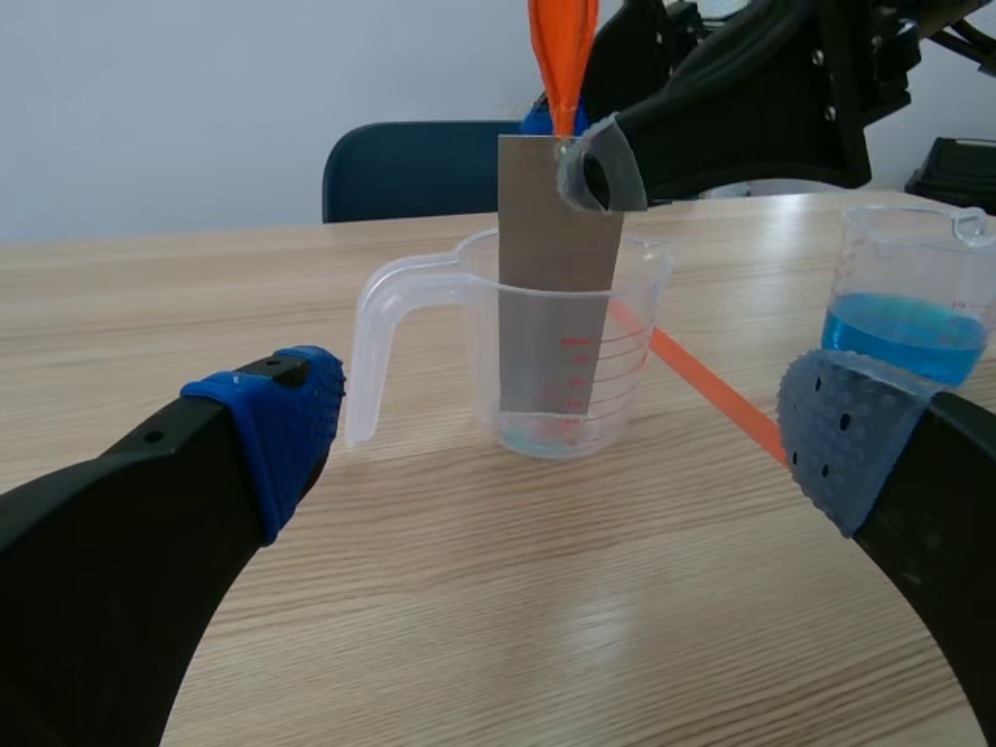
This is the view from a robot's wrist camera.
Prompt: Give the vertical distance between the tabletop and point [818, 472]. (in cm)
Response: About 10.6 cm

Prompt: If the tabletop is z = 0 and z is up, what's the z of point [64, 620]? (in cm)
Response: About 11.6 cm

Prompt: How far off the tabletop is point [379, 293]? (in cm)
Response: About 7.6 cm

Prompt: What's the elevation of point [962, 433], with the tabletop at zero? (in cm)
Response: About 12.7 cm

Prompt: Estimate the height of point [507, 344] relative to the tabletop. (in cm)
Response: About 6.1 cm

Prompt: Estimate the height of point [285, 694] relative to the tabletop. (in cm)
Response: About 0.0 cm

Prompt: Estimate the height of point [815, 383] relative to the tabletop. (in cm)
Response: About 11.9 cm

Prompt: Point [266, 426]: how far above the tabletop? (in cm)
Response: About 11.4 cm

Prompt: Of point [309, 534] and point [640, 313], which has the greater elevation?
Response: Point [640, 313]

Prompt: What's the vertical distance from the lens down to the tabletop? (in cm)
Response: About 16.7 cm

